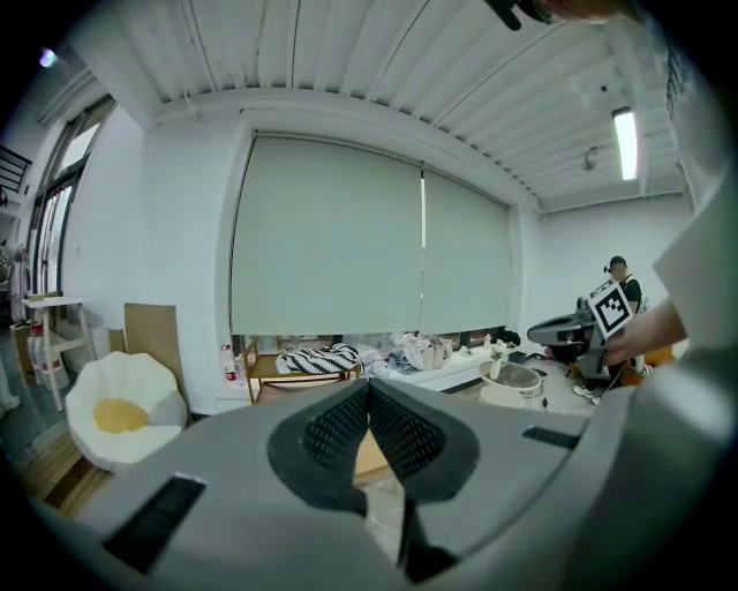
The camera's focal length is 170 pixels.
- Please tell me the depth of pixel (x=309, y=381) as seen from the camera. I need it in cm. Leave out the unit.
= 124.5
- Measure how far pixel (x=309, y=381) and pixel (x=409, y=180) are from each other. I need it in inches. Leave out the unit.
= 83.5
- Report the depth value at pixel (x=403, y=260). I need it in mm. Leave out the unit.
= 1650
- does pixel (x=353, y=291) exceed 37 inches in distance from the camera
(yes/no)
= yes
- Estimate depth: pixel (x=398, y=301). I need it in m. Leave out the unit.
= 1.661
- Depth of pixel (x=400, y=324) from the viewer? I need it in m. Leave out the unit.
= 1.688
